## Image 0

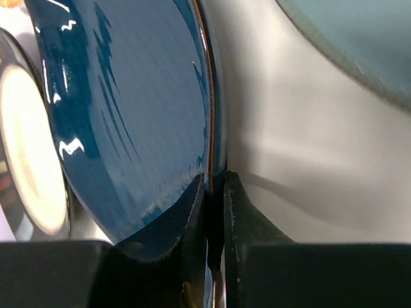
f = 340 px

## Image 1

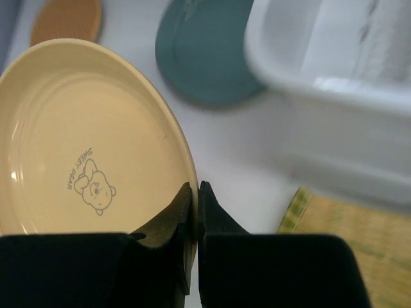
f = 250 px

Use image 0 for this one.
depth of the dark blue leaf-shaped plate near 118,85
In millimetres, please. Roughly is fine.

Its depth is about 195 mm.

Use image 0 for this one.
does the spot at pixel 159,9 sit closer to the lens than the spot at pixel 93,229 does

yes

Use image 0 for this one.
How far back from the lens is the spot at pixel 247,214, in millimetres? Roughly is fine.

Roughly 96 mm.

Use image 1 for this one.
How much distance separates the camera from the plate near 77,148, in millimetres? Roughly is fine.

Around 189 mm.

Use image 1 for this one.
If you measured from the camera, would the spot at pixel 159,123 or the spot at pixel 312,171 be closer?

I'd say the spot at pixel 159,123.

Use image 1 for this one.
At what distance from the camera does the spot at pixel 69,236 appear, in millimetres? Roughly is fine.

Roughly 35 mm.

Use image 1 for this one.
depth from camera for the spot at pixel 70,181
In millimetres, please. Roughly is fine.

That's 195 mm.

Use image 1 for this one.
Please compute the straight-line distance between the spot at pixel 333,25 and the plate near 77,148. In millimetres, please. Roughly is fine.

The distance is about 330 mm.

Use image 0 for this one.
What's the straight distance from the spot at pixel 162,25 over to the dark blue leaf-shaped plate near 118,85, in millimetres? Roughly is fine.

That's roughly 51 mm.

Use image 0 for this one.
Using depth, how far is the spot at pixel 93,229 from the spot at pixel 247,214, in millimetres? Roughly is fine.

I get 221 mm.

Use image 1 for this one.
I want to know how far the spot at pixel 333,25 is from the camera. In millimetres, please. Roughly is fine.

Depth: 319 mm.

